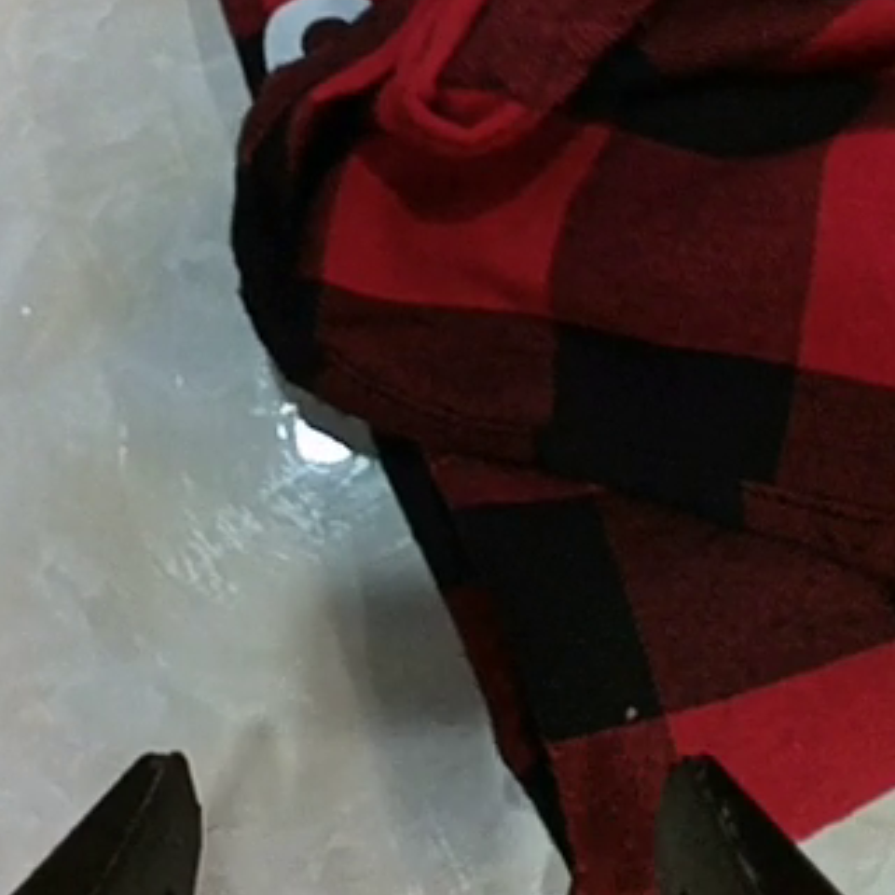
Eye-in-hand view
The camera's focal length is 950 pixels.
sideways move to the plaid shirt at [787, 211] - Right: 4.9 cm.
the plaid shirt at [787, 211] along-axis offset from the fingertips - 5.6 cm.
